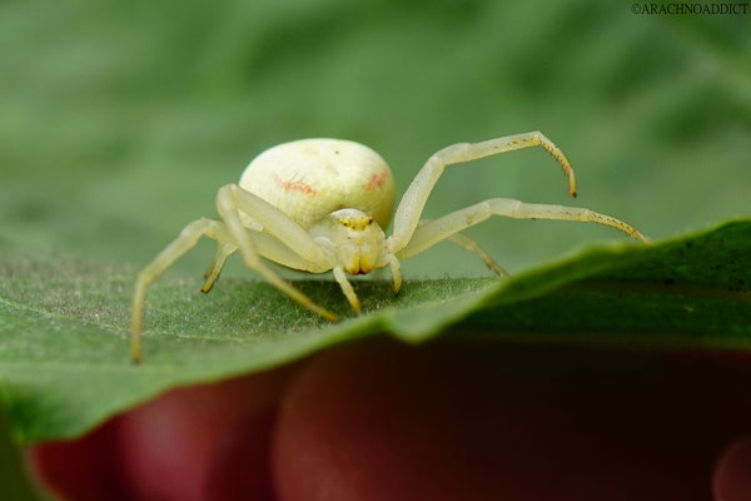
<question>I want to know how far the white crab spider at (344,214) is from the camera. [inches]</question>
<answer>Around 2.2 inches.</answer>
